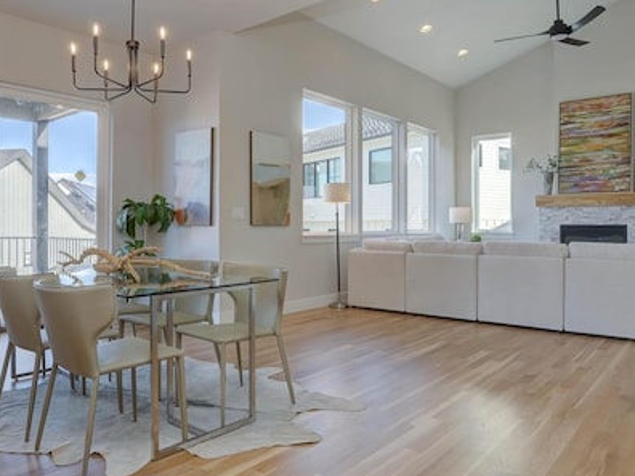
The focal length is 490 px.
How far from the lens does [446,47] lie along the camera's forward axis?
7.89 metres

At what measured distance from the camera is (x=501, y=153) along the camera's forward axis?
934 centimetres

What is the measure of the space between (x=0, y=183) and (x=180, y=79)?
2178mm

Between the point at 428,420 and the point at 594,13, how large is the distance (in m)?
4.63

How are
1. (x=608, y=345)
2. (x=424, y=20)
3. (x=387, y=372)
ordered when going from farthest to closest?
1. (x=424, y=20)
2. (x=608, y=345)
3. (x=387, y=372)

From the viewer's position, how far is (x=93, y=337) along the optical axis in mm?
2012

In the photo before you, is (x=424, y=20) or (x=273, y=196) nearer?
(x=273, y=196)

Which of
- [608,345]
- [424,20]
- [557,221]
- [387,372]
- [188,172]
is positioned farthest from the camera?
[557,221]

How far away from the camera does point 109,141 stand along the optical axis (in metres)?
5.51

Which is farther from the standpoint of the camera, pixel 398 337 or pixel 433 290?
pixel 433 290

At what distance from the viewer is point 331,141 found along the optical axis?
6.93 meters

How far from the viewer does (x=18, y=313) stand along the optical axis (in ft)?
7.86

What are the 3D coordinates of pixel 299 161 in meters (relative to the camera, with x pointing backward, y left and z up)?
(-6.11, 0.24, 0.95)

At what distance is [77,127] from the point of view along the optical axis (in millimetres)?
5288

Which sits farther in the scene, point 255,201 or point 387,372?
point 255,201

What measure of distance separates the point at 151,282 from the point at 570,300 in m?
4.01

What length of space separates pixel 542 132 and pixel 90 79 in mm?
7310

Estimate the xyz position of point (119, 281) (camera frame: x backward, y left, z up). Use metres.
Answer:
(-2.55, 1.05, -0.23)

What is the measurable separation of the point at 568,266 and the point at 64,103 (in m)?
5.37

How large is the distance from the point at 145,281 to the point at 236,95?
3318 mm

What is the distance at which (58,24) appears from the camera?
192 inches

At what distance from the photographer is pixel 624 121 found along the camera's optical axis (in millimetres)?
7615

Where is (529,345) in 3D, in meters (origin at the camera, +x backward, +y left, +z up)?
(-4.38, -1.86, -0.95)
